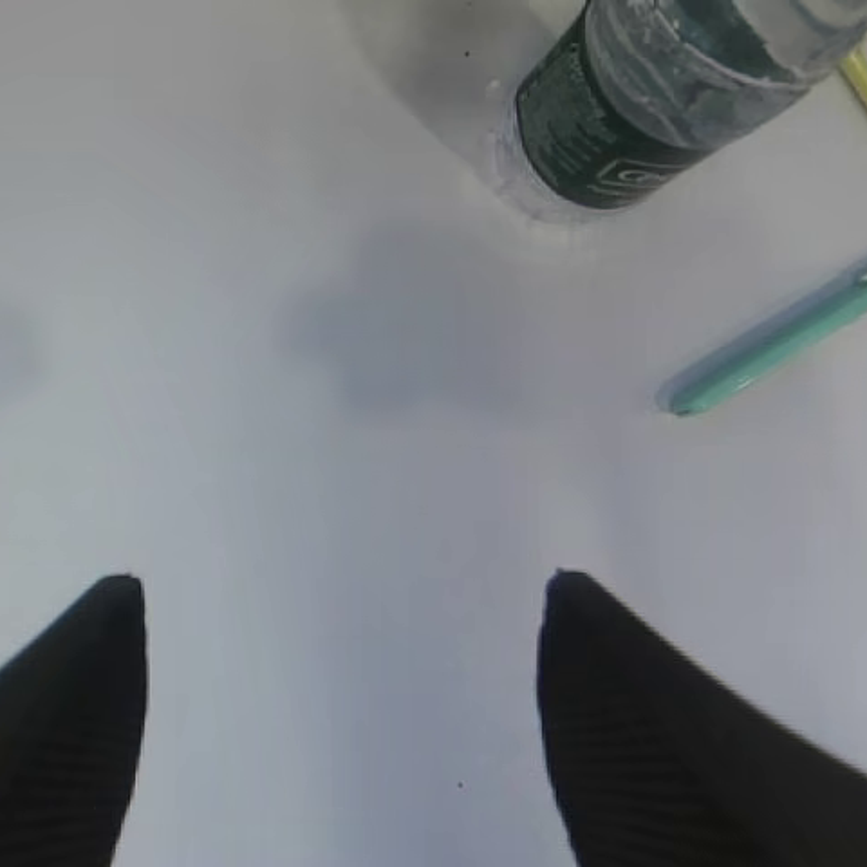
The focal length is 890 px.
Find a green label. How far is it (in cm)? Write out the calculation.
Position in the image: (589, 154)
Edge pixels: (539, 66), (647, 192)
Size in pixels = sqrt((647 - 539)^2 + (192 - 66)^2) = 166 px
Real size ≈ 5.2 cm
Distance = focal length * real size / size in pixels = 890 * 5.2 / 166 = 27.9 cm
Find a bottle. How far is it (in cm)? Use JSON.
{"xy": [649, 85], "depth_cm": 23.5}
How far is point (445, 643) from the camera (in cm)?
30.7
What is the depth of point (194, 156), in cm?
31.0
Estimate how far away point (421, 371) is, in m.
0.315
